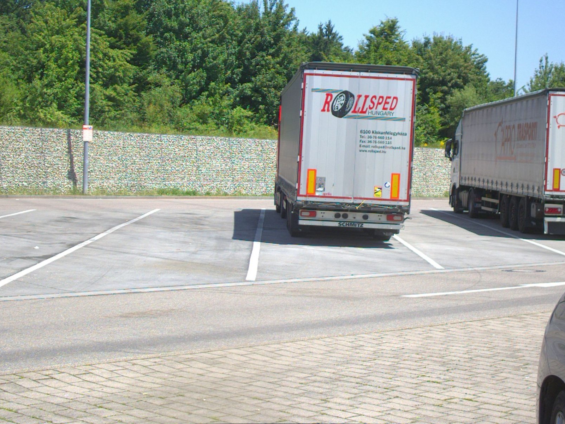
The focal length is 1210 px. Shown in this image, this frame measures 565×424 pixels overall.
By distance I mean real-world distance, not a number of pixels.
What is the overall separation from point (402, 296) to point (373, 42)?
56159 millimetres

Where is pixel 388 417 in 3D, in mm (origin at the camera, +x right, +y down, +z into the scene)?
(656, 1260, 7494)

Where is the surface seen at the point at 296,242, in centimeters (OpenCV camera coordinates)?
(32, 68, 2746)

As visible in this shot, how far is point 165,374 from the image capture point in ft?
28.5

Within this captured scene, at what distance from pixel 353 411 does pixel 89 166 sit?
4199cm

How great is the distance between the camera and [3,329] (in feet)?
39.8

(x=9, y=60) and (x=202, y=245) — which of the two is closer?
(x=202, y=245)

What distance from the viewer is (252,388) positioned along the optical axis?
8.29 metres

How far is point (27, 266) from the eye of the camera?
1981 centimetres

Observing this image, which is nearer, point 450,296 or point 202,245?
point 450,296

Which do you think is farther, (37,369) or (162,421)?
(37,369)

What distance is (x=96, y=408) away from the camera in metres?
7.38

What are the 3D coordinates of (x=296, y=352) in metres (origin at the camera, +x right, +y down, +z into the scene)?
(0.12, 1.14, 9.90)

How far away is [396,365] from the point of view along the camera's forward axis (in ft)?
30.7

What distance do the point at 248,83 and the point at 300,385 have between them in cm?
5190

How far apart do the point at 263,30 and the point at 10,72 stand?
15.9 m

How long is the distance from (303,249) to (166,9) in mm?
33428

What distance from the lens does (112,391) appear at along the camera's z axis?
26.1 ft

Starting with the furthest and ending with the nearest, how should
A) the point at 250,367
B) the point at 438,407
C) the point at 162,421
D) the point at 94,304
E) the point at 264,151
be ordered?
the point at 264,151 > the point at 94,304 > the point at 250,367 > the point at 438,407 > the point at 162,421

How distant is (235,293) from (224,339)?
525 centimetres

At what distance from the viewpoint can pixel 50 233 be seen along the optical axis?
87.9ft

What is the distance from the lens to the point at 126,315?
44.8 ft

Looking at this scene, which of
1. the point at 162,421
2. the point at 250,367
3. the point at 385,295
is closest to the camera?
the point at 162,421
